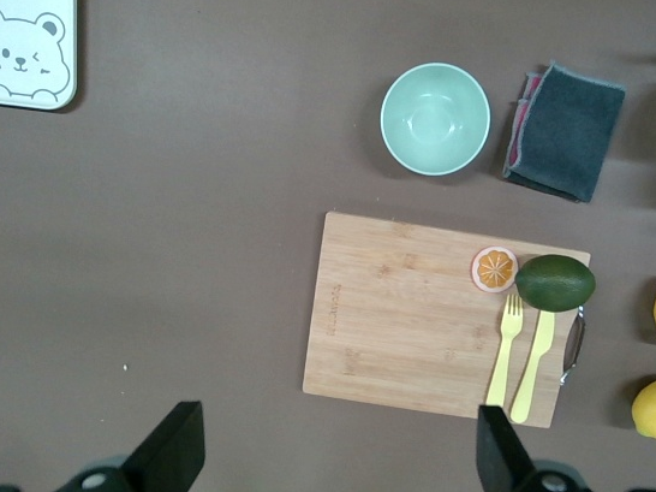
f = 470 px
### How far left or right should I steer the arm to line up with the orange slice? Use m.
right 0.160

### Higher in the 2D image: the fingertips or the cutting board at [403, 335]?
the cutting board at [403, 335]

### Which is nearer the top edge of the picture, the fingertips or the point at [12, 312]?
the point at [12, 312]

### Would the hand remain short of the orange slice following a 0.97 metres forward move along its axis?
nope

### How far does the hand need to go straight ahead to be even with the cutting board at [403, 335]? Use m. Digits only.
0.417

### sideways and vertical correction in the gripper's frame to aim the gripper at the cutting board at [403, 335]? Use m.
right 0.050, down 0.102

